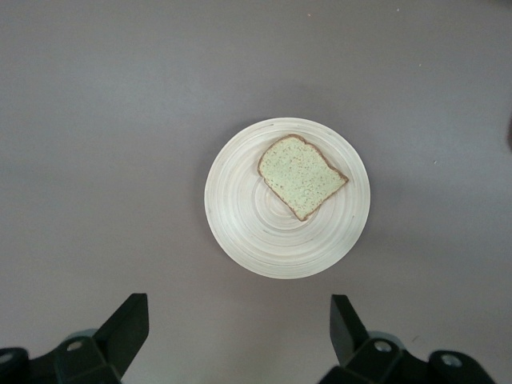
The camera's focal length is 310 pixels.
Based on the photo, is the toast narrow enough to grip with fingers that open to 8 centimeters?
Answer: no
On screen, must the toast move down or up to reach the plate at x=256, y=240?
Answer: down
